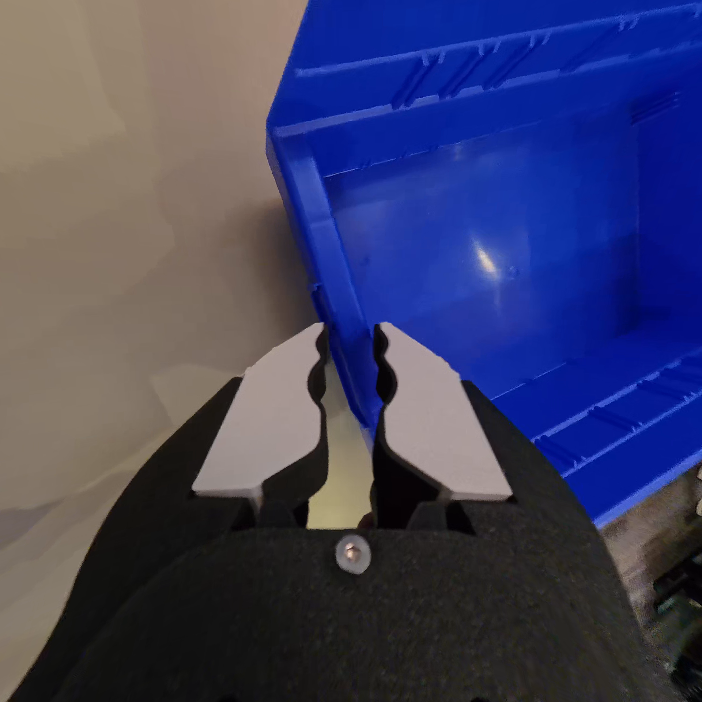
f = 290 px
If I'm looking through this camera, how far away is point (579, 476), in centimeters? 16.4 centimeters.
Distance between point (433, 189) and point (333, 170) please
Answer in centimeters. 6.9 centimeters.
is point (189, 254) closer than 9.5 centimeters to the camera No.
